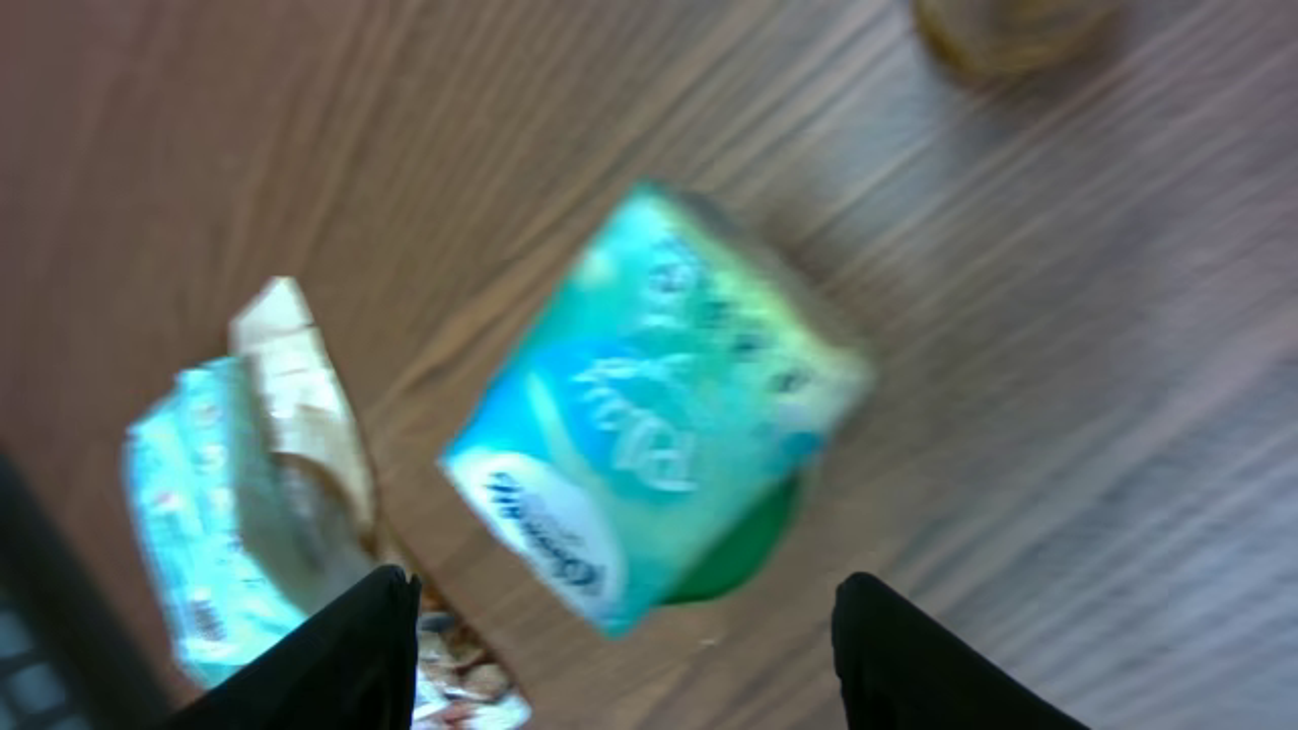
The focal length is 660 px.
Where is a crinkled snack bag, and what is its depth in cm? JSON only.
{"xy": [686, 374], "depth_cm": 11.0}
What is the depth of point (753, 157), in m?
0.21
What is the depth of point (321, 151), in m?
0.28
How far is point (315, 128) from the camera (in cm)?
27.5
